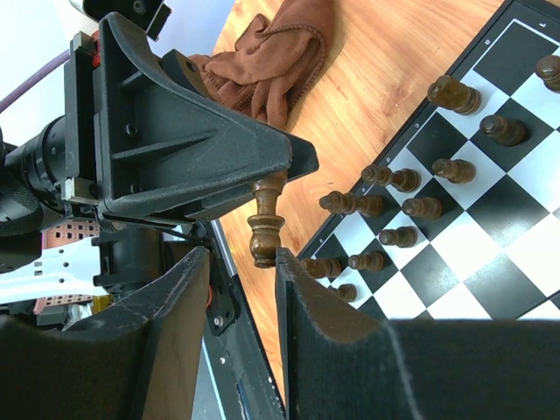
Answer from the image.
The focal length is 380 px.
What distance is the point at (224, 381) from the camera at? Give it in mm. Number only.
481
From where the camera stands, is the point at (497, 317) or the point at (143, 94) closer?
point at (143, 94)
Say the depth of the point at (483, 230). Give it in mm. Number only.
233
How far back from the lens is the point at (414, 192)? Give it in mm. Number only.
270
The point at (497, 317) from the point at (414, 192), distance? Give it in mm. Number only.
93
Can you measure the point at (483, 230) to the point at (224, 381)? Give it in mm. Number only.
377
